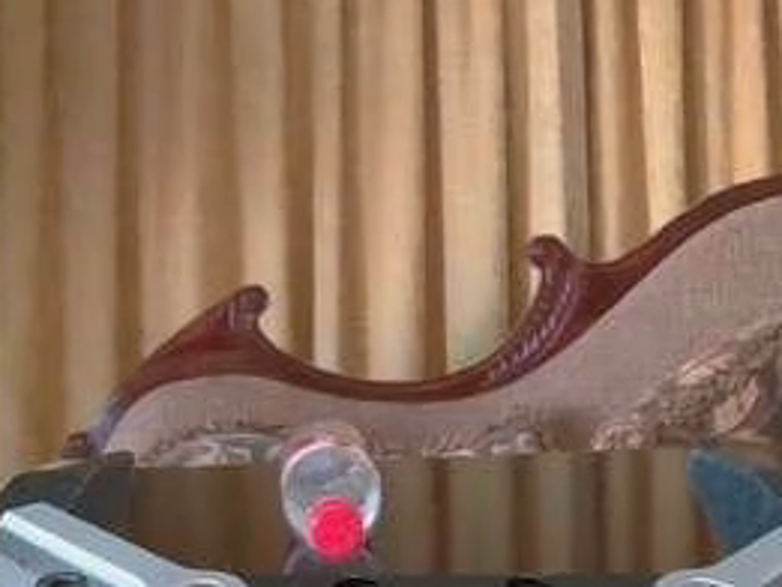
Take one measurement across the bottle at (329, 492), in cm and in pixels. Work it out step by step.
Physical span ≈ 6.4 cm
Opposite edges: (283, 492), (379, 492)
Span in the image = 379 - 283 = 96 px
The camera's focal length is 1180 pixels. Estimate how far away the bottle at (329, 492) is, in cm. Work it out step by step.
Distance from the camera = focal length × physical span / span in the image = 1180 × 6.4 / 96 = 78.7 cm
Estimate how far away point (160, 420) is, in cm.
208.7
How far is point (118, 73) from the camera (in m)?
2.706
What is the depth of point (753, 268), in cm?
219.5
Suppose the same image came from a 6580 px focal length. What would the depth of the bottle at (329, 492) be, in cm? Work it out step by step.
Distance from the camera = focal length × physical span / span in the image = 6580 × 6.4 / 96 = 438.7 cm
